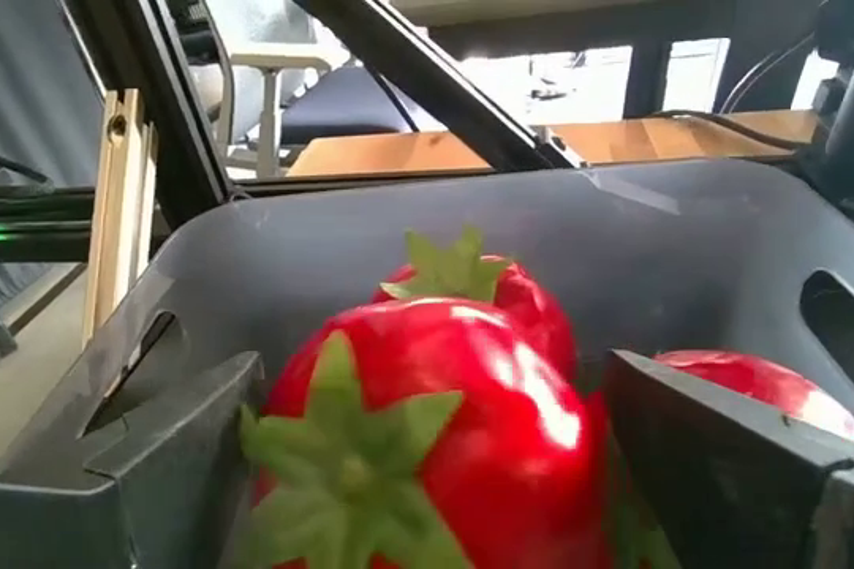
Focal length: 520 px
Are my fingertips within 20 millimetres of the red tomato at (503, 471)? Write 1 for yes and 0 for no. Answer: 0
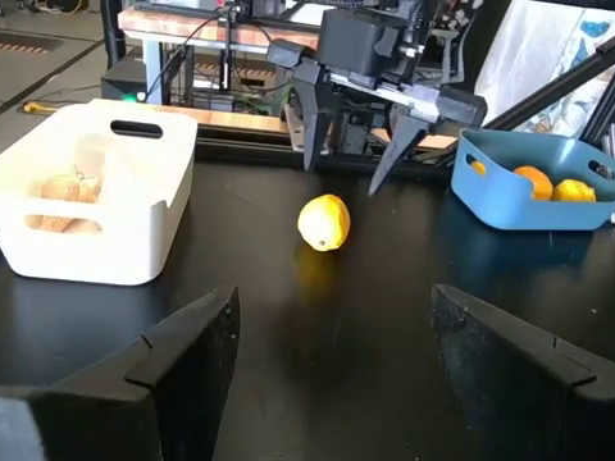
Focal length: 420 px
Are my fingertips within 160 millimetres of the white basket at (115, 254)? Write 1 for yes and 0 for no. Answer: 0
